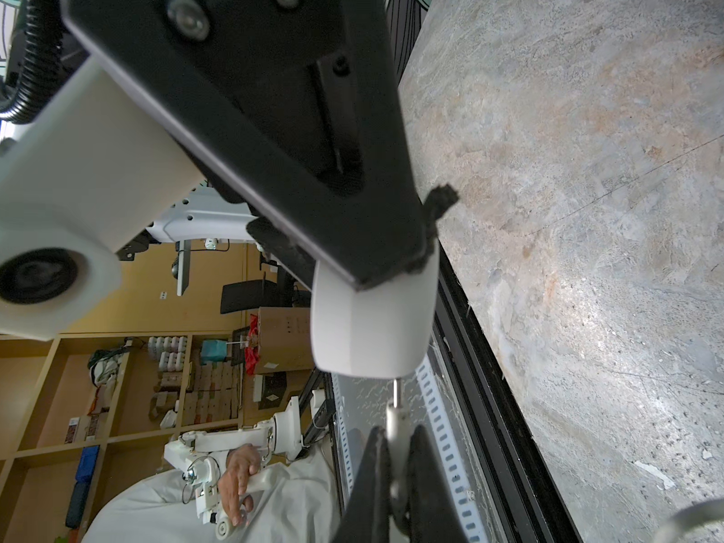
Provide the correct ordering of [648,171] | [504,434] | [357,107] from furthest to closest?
[504,434] > [648,171] > [357,107]

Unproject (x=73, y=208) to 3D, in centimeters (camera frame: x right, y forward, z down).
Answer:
(-8.6, 10.2, -1.8)

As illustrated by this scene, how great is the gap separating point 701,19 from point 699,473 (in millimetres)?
282

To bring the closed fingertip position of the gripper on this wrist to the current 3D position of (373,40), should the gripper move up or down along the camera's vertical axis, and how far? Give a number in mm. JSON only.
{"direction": "up", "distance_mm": 95}

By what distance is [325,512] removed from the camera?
83.8 centimetres

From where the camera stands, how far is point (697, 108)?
18.1 cm

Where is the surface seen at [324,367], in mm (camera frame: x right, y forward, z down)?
(-8, 67, 19)

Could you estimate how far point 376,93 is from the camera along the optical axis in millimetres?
62

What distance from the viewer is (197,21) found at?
0.06 metres

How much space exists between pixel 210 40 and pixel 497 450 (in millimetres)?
366

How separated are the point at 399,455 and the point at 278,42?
0.324ft

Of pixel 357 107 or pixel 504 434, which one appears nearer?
pixel 357 107

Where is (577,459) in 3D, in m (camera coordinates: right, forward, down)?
(0.180, 0.238, 0.146)

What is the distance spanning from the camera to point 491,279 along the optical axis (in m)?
0.34

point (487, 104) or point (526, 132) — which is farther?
point (487, 104)

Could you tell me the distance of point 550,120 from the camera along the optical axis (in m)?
0.28

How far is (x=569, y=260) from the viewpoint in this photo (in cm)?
25.6

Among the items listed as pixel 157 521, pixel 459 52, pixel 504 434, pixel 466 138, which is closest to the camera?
pixel 504 434

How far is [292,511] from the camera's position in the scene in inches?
32.86

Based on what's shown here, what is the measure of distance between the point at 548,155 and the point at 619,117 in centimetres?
6.3

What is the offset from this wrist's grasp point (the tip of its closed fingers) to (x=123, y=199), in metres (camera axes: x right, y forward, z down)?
(-0.090, 0.016, -0.072)

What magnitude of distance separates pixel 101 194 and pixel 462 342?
35.1cm

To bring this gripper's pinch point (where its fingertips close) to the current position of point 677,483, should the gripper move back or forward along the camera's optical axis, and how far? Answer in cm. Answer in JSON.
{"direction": "forward", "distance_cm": 8.5}

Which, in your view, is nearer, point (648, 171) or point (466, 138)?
point (648, 171)

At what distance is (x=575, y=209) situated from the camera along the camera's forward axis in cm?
25.3

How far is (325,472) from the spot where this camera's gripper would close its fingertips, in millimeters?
947

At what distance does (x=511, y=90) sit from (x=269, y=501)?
39.71 inches
